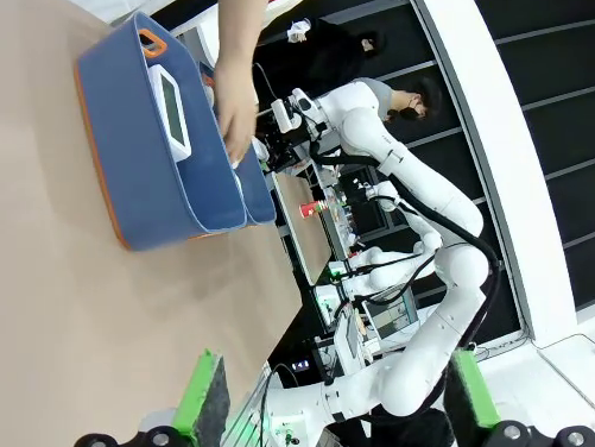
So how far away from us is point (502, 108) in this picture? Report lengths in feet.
12.9
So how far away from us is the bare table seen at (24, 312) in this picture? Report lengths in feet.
0.9
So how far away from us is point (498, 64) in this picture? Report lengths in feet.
12.8
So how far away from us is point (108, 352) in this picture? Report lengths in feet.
1.2
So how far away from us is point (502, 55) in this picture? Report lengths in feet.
12.8
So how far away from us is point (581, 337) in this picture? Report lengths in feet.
12.0
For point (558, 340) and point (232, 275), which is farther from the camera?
point (558, 340)
